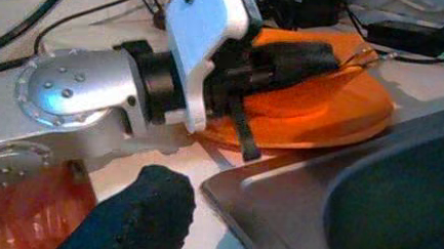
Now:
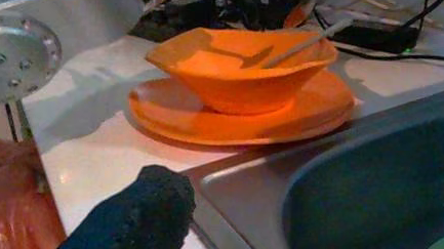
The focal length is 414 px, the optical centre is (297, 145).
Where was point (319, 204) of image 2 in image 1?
[356, 210]
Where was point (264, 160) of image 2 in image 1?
[303, 164]
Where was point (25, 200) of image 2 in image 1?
[60, 195]
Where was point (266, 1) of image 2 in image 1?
out of view
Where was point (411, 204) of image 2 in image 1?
out of view
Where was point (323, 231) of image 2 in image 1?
[359, 237]
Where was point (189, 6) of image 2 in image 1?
hidden
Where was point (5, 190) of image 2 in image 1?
[45, 180]
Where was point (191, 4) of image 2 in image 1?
hidden
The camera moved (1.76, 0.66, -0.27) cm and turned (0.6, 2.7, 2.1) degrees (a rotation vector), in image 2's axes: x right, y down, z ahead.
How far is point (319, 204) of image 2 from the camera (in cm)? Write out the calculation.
Same point in image 1: (356, 210)
Lens distortion: small
Without the rotation = (356, 210) rotated by (-0.6, -2.7, -2.1) degrees = (339, 212)
Disparity in x = 339 - 319 = 20 px
Pixels from centre = 339 - 297 = 42 px
Depth = (focal length * move right - pixels from centre * move ahead) / disparity = (414 * 1.76 - 42 * (-0.27)) / 20 = (728.64 - (-11.34)) / 20 = 739.98 / 20 = 37.0 cm
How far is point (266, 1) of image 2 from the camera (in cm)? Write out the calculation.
Same point in image 1: out of view, so can't triangulate
Depth by eye: about 77.2 cm
